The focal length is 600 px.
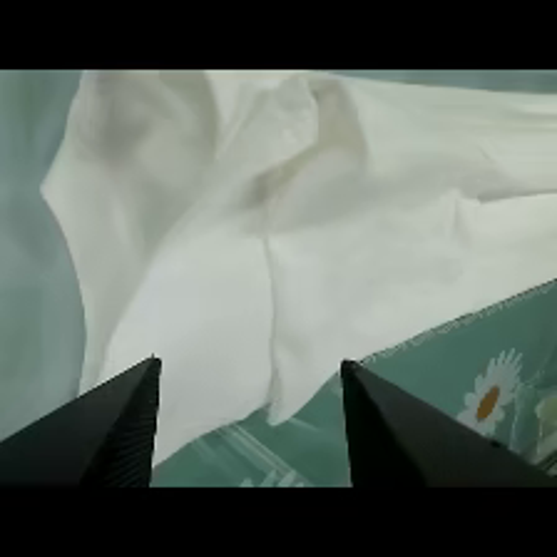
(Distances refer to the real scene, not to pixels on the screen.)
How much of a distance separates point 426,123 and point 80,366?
0.236 metres

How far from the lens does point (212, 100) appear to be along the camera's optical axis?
248mm

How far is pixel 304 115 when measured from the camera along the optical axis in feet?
0.928

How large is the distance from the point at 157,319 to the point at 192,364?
35 mm

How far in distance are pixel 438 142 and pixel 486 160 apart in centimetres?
5.9

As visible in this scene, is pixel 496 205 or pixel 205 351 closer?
pixel 205 351

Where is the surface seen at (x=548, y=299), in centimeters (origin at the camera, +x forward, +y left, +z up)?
(58.4, -28.3, -1.1)

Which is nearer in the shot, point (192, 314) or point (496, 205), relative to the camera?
point (192, 314)

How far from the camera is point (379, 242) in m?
0.357

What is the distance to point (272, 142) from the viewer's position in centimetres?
27.4

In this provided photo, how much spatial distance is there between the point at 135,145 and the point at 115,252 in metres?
0.044

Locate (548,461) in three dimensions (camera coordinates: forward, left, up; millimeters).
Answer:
(801, -387, -233)

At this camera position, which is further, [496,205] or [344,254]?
[496,205]

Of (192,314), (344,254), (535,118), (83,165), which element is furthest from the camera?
(535,118)

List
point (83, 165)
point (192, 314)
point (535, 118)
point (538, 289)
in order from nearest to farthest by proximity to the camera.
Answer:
point (83, 165) < point (192, 314) < point (535, 118) < point (538, 289)

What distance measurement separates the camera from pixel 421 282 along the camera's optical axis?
40.8cm

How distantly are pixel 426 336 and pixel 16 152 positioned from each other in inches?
12.97

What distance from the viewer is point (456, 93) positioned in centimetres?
35.7

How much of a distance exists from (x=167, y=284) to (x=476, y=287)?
0.294 metres

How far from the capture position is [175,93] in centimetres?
23.6

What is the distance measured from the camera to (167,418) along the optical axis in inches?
11.56

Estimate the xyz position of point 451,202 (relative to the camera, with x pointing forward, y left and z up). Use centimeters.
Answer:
(39.4, -12.7, 5.6)

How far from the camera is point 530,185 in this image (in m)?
0.458
